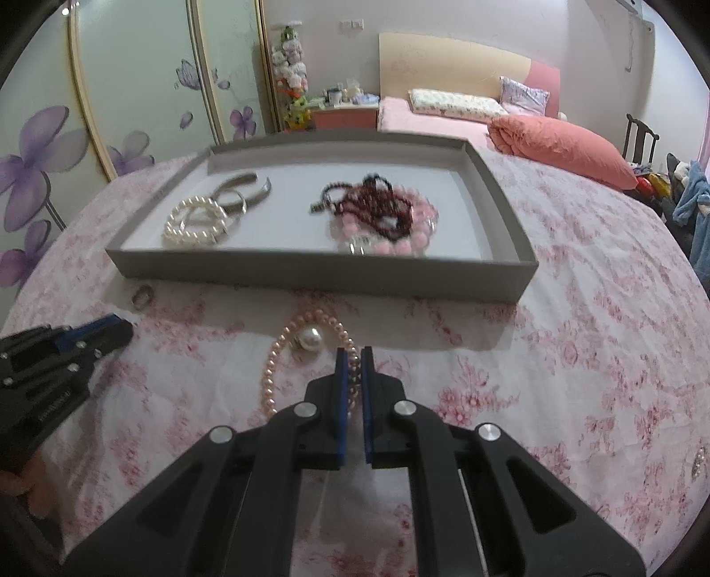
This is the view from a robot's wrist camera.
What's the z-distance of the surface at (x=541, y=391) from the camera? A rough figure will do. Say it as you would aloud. eleven centimetres
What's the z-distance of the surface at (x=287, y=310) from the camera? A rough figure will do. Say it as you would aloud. sixteen centimetres
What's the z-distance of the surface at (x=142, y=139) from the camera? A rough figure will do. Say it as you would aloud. seventy-six centimetres
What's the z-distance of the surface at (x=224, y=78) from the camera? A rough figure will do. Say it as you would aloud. one hundred fourteen centimetres
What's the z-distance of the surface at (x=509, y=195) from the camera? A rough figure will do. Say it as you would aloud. twenty-four centimetres
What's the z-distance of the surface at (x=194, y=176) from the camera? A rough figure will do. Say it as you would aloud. twenty-eight centimetres
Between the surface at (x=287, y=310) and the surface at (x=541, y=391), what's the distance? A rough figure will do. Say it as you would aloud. fifteen centimetres
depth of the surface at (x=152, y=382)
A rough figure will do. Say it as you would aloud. thirteen centimetres
